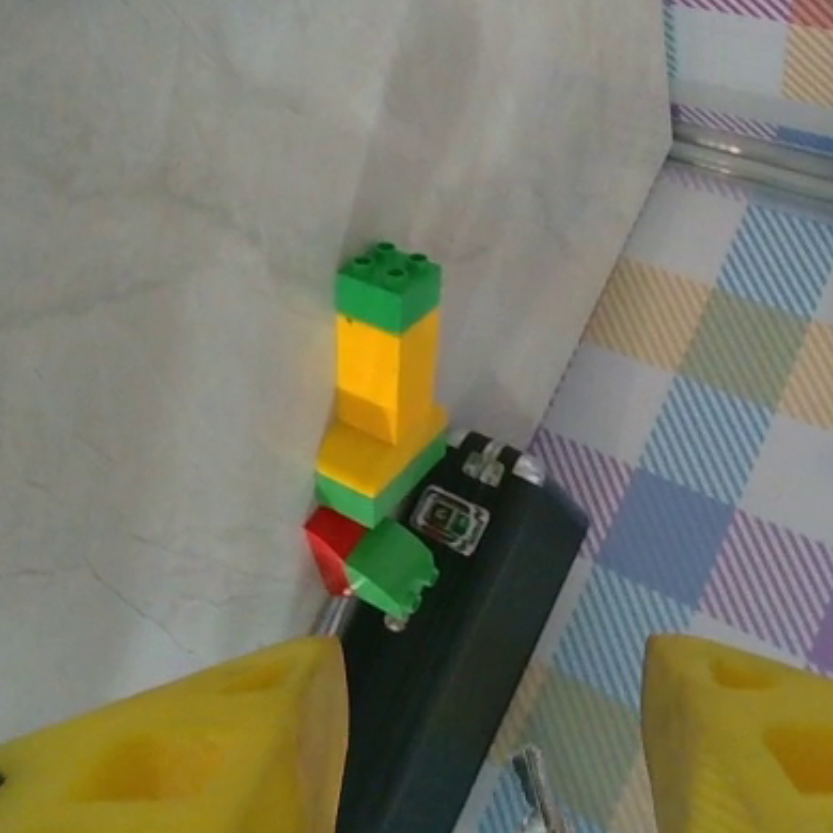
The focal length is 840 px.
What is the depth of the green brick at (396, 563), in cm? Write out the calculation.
True span ≈ 3.9 cm
Edges: (366, 601), (417, 538)
Span in the image = √((417 − 366)² + (601 − 538)²) = 81 px
Depth = focal length × true span / span in the image = 840 × 3.9 / 81 = 40.4 cm
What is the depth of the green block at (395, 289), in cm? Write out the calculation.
True span ≈ 4.2 cm
Edges: (340, 270), (437, 304)
Span in the image = √((437 − 340)² + (304 − 270)²) = 103 px
Depth = focal length × true span / span in the image = 840 × 4.2 / 103 = 34.3 cm
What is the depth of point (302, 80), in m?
0.281
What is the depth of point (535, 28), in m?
0.423
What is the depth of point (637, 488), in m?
0.705
